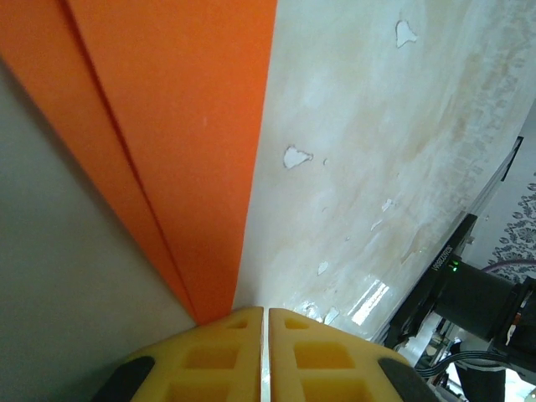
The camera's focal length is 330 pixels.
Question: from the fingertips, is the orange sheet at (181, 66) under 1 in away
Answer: no

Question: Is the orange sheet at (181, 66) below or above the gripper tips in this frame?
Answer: above

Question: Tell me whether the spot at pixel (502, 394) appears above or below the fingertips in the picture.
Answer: below

